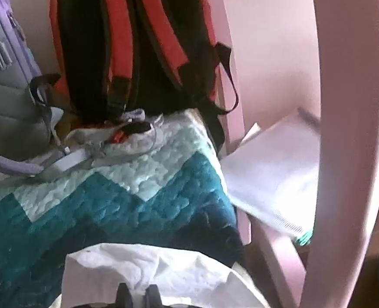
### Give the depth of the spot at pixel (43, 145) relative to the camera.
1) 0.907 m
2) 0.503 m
2) 0.503 m

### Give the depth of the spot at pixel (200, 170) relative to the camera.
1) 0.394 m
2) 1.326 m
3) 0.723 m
1) 0.394 m

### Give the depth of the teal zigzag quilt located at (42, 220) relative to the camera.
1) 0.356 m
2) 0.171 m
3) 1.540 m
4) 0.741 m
1) 0.356 m

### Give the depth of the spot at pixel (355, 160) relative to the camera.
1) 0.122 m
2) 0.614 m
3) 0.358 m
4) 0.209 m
4) 0.209 m

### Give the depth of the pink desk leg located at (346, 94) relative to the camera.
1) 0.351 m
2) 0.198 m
2) 0.198 m

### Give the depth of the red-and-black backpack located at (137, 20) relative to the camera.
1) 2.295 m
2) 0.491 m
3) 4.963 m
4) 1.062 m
2) 0.491 m

